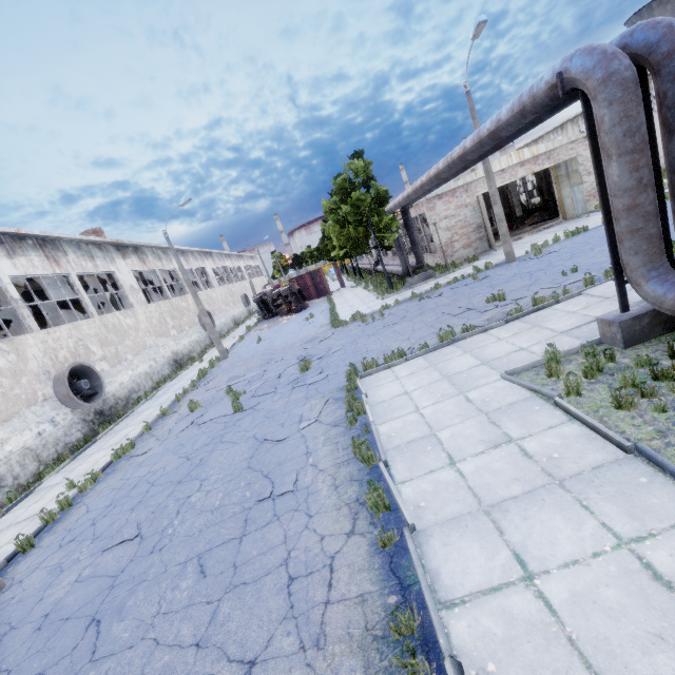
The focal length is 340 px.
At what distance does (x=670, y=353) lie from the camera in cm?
574

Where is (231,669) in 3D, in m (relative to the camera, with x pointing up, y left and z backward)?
(-3.62, 1.16, -3.68)

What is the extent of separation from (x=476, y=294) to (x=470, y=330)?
470 centimetres

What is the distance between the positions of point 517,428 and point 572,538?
2.11 metres

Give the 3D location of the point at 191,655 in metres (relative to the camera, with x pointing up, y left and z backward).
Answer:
(-3.77, 1.73, -4.00)

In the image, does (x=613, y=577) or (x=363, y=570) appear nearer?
(x=613, y=577)

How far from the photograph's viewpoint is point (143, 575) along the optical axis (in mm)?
5621

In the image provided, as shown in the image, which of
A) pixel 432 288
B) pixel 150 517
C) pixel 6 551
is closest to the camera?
pixel 150 517

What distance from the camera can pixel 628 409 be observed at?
5035 millimetres

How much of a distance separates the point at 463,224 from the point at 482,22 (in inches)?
465

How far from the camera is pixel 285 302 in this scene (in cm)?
3356

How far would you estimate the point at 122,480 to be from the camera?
977cm

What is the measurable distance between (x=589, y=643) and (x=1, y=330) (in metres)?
41.5

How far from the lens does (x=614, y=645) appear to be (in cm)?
273

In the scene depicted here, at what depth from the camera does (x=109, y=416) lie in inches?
678

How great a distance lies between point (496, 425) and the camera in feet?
19.3

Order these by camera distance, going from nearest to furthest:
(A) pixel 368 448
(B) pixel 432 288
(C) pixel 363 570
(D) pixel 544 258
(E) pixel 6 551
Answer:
(C) pixel 363 570
(A) pixel 368 448
(E) pixel 6 551
(D) pixel 544 258
(B) pixel 432 288

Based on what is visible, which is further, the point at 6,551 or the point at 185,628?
the point at 6,551

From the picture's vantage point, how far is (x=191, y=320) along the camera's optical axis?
30.8 meters

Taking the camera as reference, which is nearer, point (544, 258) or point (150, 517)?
point (150, 517)

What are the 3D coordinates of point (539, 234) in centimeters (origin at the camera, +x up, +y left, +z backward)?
(702, -1379, -2305)

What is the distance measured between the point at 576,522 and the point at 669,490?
1059 mm

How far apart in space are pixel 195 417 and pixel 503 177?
80.3ft
